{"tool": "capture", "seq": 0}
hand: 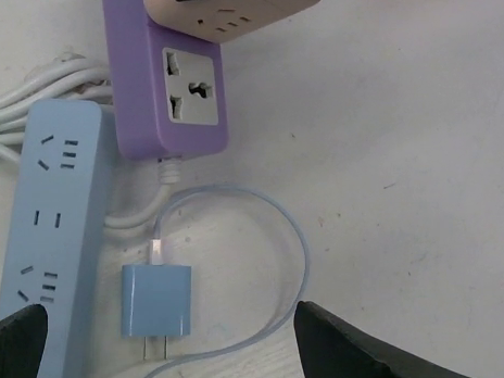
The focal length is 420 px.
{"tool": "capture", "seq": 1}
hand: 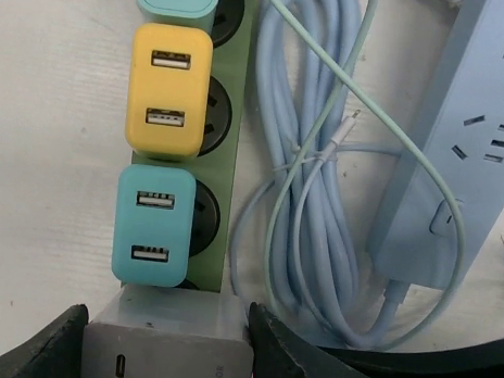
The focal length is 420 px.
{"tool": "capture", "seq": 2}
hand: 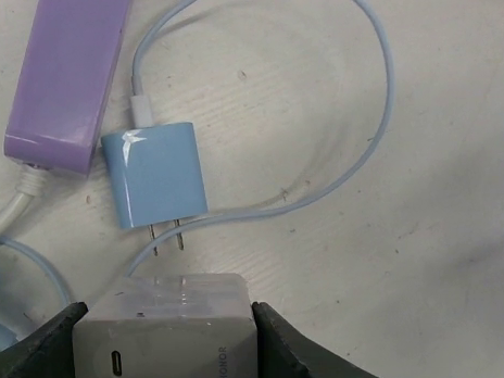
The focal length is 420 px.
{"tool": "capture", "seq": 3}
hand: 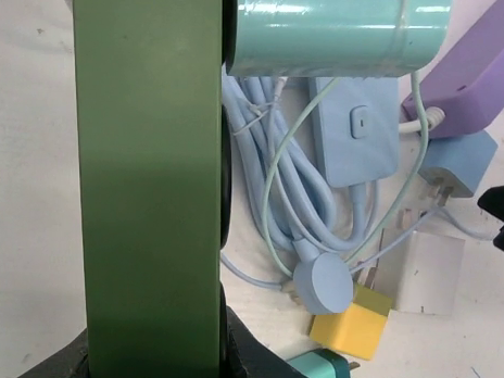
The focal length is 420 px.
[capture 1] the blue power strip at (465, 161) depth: 0.18 meters
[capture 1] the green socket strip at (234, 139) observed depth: 0.18 meters
